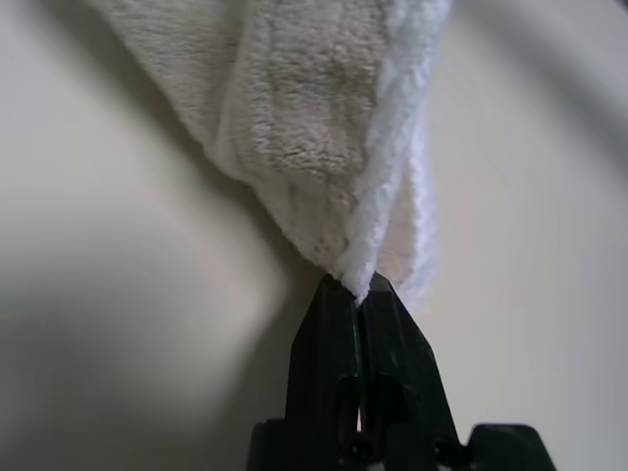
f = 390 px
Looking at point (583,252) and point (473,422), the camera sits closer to point (473,422).
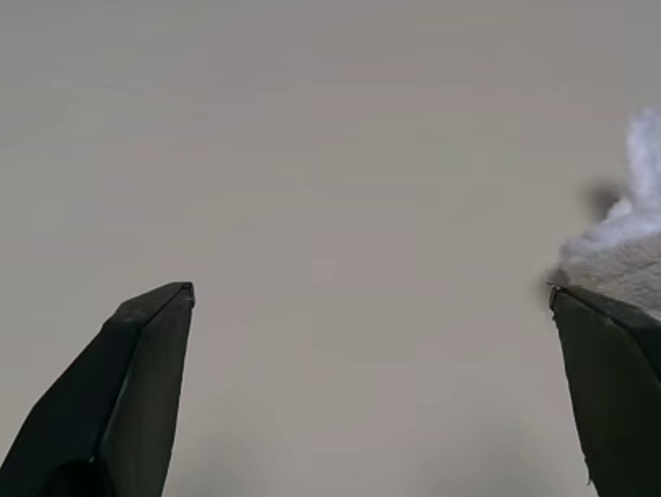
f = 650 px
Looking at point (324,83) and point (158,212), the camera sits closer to point (158,212).
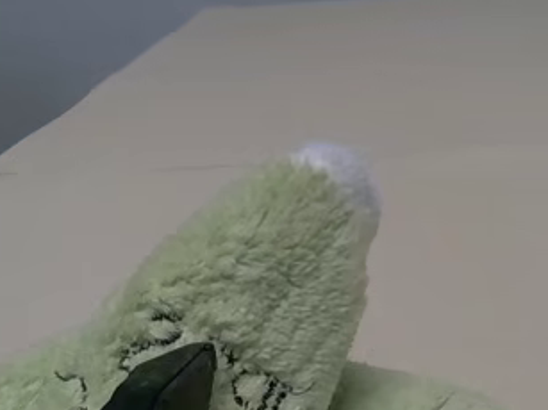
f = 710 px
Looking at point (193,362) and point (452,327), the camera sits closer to point (193,362).
